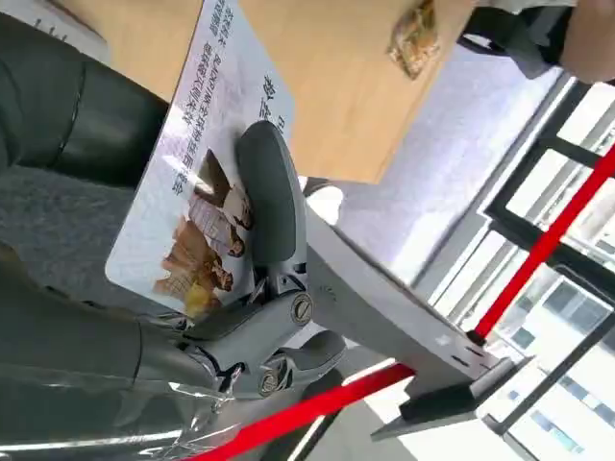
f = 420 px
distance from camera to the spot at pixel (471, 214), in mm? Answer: 3449 mm
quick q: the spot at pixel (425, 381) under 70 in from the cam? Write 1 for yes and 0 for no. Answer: 1
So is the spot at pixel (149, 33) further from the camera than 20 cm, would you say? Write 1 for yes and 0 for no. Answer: 1
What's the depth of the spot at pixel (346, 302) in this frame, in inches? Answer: 54 in
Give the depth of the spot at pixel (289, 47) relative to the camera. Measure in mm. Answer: 411 mm
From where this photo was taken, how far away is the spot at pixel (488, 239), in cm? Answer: 340 cm
